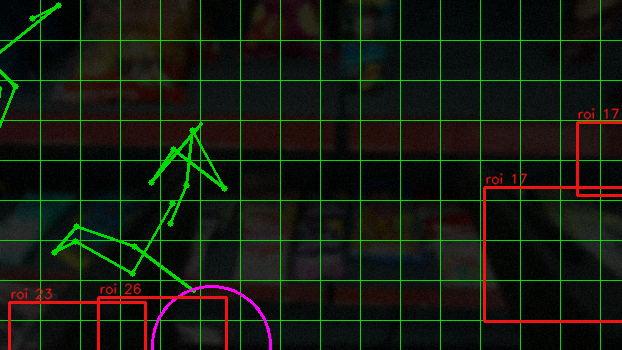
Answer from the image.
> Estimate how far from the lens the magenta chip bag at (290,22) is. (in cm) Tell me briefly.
Roughly 49.0 cm from the viewpoint.
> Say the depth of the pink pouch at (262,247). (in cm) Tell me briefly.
It's roughly 70.6 cm from the lens.
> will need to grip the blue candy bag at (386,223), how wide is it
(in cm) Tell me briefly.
My estimate is 14.9 cm.
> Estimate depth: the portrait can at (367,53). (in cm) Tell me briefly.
Looks like 39.2 cm.
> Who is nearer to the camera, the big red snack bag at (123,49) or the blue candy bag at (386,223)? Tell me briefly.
The big red snack bag is nearer the lens.
